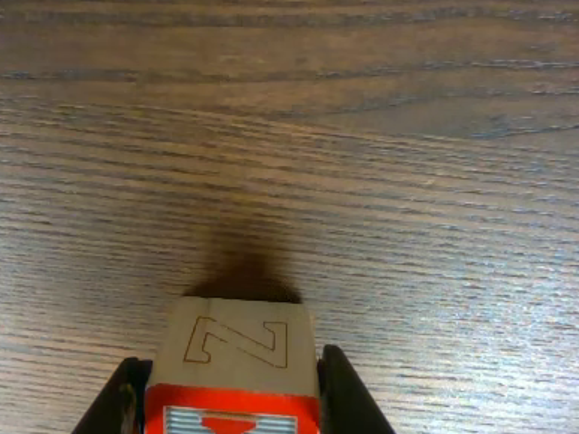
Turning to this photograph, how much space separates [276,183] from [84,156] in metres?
0.040

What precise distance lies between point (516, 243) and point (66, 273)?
0.098 m

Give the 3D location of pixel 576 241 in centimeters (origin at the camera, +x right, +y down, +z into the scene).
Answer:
(6.0, 0.5, 11.1)

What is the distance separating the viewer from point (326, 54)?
9.2 centimetres

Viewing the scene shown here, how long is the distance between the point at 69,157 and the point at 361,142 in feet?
0.194

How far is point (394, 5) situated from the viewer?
9.0cm

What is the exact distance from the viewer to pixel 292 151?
9.8cm

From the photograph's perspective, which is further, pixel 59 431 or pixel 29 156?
pixel 59 431

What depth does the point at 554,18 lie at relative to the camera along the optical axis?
94mm

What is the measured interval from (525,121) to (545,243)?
0.090 ft

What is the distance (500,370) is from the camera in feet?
0.401

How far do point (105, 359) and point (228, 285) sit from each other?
36 millimetres

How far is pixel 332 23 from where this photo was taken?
9.0 cm

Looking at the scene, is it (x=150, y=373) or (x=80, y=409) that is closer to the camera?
(x=150, y=373)

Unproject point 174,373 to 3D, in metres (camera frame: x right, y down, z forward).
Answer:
(-0.019, 0.026, 0.079)

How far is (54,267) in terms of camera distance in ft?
0.336

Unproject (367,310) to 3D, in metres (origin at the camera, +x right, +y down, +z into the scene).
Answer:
(0.017, 0.021, 0.113)

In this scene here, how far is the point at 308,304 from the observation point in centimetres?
11.1

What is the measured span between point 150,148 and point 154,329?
4.3 cm

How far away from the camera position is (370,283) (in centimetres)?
11.1

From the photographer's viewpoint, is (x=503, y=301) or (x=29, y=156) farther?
(x=503, y=301)
